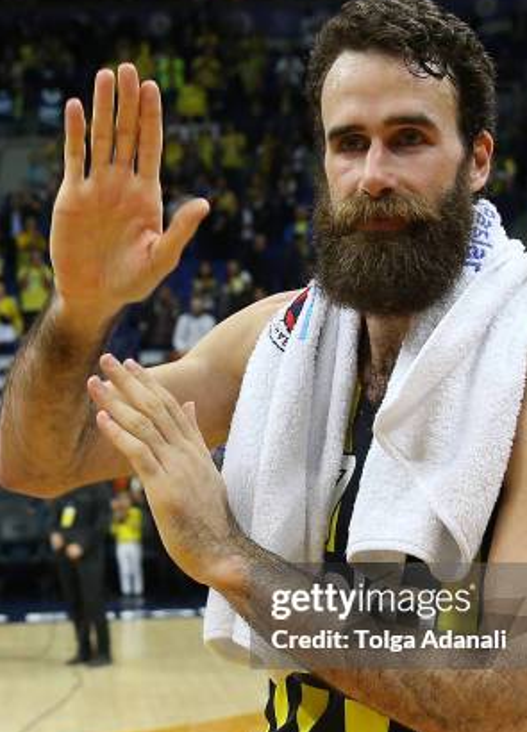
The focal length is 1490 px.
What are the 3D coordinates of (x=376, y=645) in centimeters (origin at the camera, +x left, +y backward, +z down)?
(-14, -182, 34)

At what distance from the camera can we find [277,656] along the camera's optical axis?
2.03 metres

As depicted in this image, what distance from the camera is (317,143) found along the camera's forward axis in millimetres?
2258

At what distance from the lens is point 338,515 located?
6.82ft

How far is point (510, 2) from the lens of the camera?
25.5 meters

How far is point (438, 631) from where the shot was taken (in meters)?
1.92

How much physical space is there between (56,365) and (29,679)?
391 inches

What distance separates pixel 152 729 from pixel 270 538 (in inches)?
309

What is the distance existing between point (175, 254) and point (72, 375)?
9.3 inches

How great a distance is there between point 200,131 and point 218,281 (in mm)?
3380

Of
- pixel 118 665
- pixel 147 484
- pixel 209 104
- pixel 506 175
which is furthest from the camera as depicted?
pixel 209 104

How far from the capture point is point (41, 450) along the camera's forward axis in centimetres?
222

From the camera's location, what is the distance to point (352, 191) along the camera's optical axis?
6.71 ft

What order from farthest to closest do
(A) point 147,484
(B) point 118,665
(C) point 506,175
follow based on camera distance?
(C) point 506,175, (B) point 118,665, (A) point 147,484

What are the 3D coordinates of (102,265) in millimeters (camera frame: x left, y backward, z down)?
(228, -2133, -143)

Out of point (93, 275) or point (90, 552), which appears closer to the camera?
point (93, 275)

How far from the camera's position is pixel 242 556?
1.86 meters

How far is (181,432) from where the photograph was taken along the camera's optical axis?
6.27ft

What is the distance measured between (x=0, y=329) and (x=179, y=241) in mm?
16466

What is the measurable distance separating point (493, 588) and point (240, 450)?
0.44 meters

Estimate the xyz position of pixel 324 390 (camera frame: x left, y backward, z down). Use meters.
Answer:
(-0.09, -2.18, 0.04)

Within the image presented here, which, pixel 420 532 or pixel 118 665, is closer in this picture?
pixel 420 532

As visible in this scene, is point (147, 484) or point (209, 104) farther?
point (209, 104)
